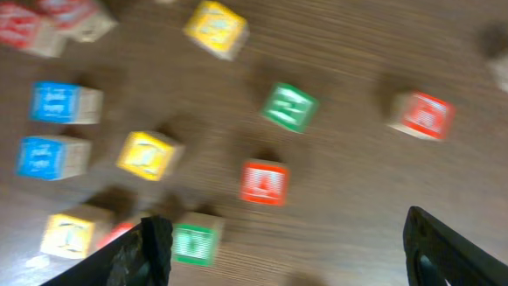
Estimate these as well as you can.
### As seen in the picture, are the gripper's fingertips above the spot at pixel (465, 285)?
yes

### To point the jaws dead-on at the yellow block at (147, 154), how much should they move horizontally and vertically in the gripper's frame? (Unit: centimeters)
10.2 cm to the left, 4.3 cm down

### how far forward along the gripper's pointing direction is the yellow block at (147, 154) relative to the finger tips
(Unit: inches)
4.7 in

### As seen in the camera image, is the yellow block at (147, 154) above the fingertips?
yes

